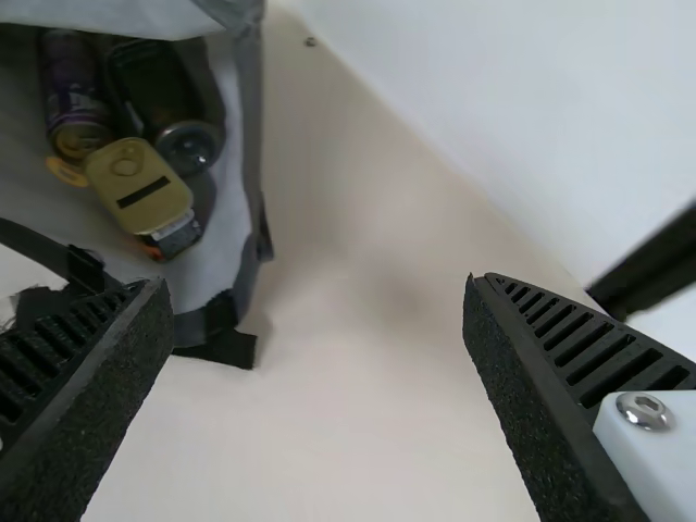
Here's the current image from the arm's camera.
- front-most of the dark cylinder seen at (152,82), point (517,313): Point (517,313).
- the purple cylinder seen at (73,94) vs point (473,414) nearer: Point (473,414).
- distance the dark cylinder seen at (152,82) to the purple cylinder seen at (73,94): 7.2 centimeters.
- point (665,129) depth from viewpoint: 24.9 centimeters.
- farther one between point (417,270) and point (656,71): Point (417,270).
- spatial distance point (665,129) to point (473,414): 22.0 centimeters.
